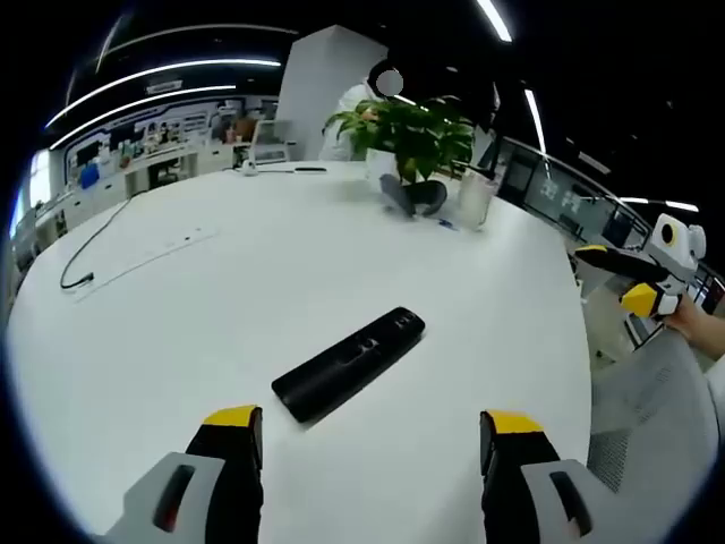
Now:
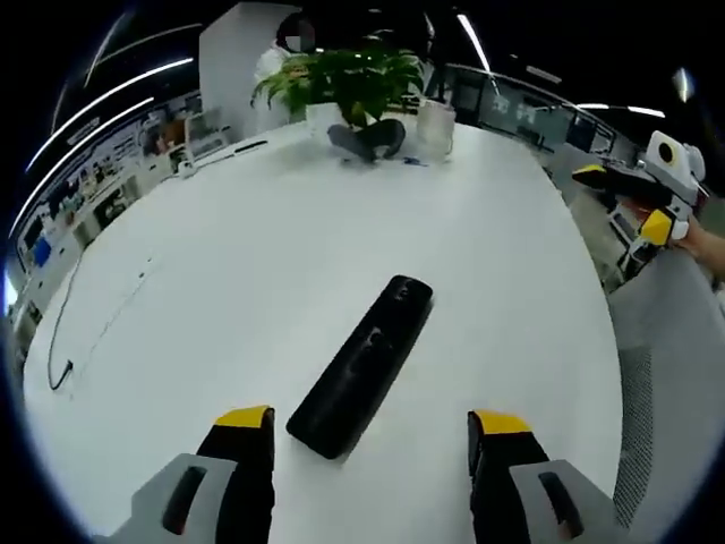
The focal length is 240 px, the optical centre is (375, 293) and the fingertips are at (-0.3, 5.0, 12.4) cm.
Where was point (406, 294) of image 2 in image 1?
[404, 322]
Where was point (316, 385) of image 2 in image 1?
[309, 362]
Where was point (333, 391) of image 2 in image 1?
[322, 372]
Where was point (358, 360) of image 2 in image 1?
[350, 356]
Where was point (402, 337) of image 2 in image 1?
[390, 351]
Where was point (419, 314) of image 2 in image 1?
[409, 340]
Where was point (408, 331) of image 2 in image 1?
[396, 348]
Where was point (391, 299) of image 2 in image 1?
[390, 322]
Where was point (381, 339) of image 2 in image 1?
[372, 347]
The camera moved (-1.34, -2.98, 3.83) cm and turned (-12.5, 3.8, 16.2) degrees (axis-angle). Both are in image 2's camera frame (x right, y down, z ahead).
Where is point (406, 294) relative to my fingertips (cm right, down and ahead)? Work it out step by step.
In image 1: (404, 322)
Lens distortion: small
With the camera's turn undone = (404, 322) rotated by (12.5, -3.8, -16.2) degrees = (388, 263)
Disparity in y = 263 - 294 = -31 px
Pixels from centre = 263 - 293 = -30 px
Depth = (focal length * move down - pixels from centre * move ahead) / disparity = (240 * (-2.98) - (-30) * 3.83) / (-31) = (-715.2 - (-114.9)) / (-31) = -600.3 / (-31) = 19.4 cm
Right of the camera = (x - centre x) * depth / focal length = (406 - 375) * 19.4 / 240 = 2.5 cm
Down from the camera = (y - centre y) * depth / focal length = (294 - 293) * 19.4 / 240 = 0.1 cm
Offset = (right, down, depth) - fingertips = (2.5, 0.1, 19.4) - (-0.3, 5.0, 12.4) = (2.8, -4.9, 7.0) cm
Is that point where the fingertips would close? no
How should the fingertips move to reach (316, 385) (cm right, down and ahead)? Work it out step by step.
In image 1: (309, 362)
Lens distortion: small
With the camera's turn undone = (309, 362) rotated by (12.5, -3.8, -16.2) degrees = (309, 326)
Disparity in y = 326 - 385 = -59 px
Pixels from centre = 326 - 293 = 33 px
Depth = (focal length * move down - pixels from centre * move ahead) / disparity = (240 * (-2.98) - 33 * 3.83) / (-59) = (-715.2 - 126.39) / (-59) = -841.59 / (-59) = 14.3 cm
Right of the camera ~ -3.8 cm
Down from the camera ~ 5.9 cm
Offset = (right, down, depth) - fingertips = (-3.8, 5.9, 14.3) - (-0.3, 5.0, 12.4) = (-3.5, 0.9, 1.9) cm
Is that point where the fingertips would close? no
